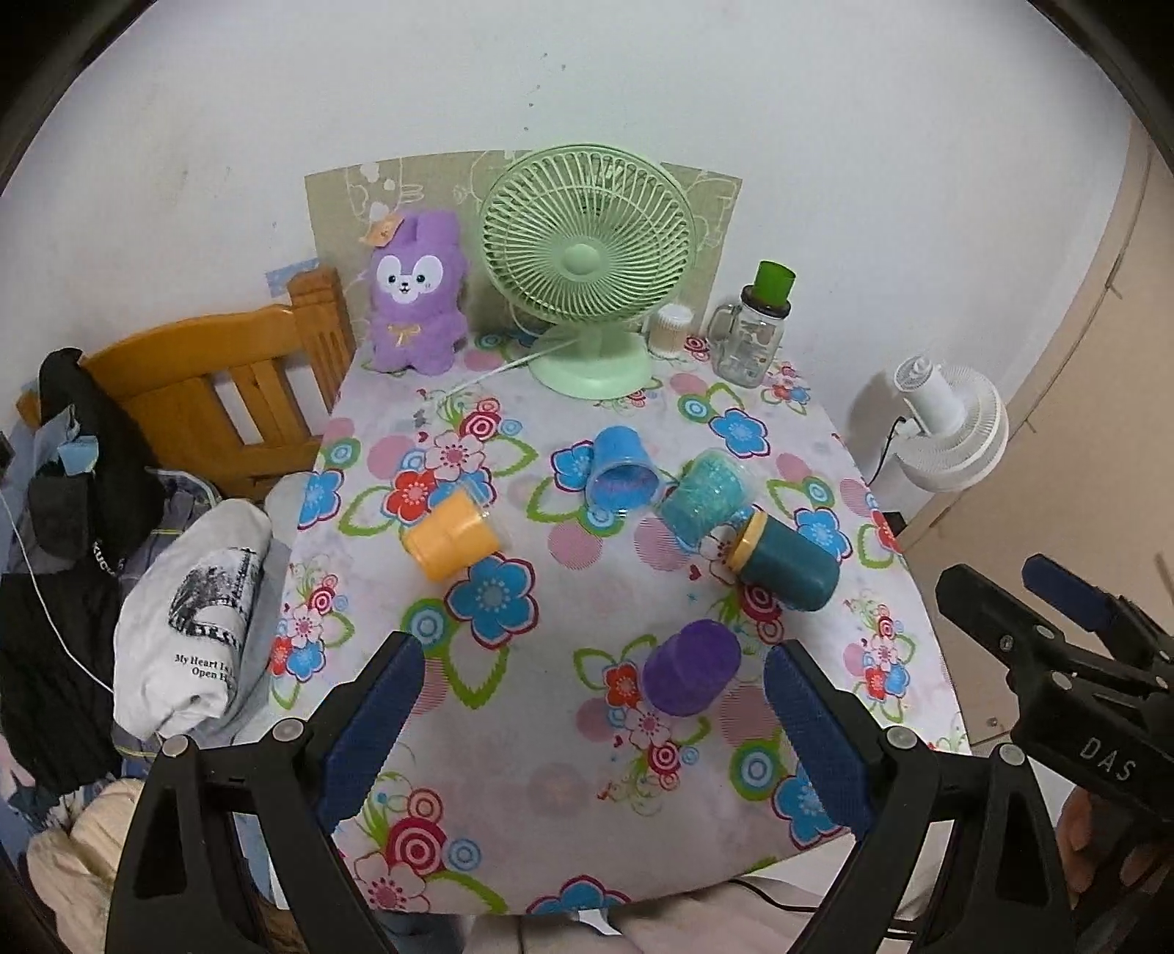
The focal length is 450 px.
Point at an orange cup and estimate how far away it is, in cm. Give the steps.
Pixel: (458, 534)
Edges: (432, 510), (473, 563)
Apparent size = √((473 - 432)² + (563 - 510)²) = 67 px
Real size ≈ 5.8 cm
Distance from the camera = focal length × real size / apparent size = 450 × 5.8 / 67 = 39.0 cm
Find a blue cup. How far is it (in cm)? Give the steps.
Pixel: (625, 481)
Edges: (618, 513), (633, 430)
Apparent size = √((633 - 618)² + (513 - 430)²) = 84 px
Real size ≈ 8.8 cm
Distance from the camera = focal length × real size / apparent size = 450 × 8.8 / 84 = 47.1 cm
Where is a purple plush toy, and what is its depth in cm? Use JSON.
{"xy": [417, 273], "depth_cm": 47.9}
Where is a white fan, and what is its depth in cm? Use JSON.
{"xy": [952, 442], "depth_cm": 66.8}
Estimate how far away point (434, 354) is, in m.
0.55
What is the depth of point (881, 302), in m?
0.67
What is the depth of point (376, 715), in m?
0.08
